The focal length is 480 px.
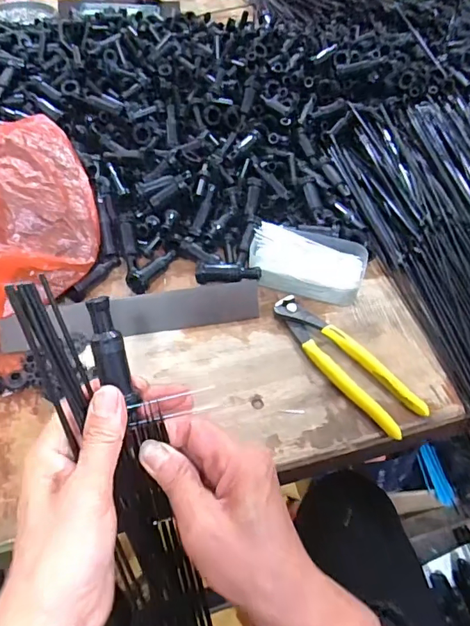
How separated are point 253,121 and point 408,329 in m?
0.353

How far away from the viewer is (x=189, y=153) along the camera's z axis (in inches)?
22.43

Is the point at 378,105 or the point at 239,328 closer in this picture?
the point at 239,328

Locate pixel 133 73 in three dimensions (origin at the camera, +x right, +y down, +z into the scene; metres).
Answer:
(-0.136, -0.320, 0.641)

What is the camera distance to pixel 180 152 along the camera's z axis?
0.565 m

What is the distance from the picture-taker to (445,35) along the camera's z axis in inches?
37.72

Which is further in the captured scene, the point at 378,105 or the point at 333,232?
the point at 378,105

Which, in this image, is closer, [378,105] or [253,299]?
[253,299]

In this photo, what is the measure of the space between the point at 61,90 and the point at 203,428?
20.93 inches

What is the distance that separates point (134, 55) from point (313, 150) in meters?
0.278

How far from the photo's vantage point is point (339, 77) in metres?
0.712

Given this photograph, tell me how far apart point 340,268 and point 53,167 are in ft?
1.042

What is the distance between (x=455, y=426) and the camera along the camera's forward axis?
889 millimetres

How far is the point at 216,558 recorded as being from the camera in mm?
241

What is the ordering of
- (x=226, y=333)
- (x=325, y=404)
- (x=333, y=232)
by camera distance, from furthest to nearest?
(x=333, y=232), (x=226, y=333), (x=325, y=404)

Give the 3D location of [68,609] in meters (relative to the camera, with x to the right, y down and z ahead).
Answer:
(-0.077, 0.137, 0.221)

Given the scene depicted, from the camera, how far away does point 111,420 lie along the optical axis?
0.258 meters

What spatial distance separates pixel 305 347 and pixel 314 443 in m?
0.092

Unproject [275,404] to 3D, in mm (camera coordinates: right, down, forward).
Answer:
(36, 80, 420)

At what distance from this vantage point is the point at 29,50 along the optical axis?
0.664 metres

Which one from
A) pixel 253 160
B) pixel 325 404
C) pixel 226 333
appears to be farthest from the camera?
pixel 253 160

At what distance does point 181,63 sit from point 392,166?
317mm

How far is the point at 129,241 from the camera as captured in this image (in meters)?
0.510
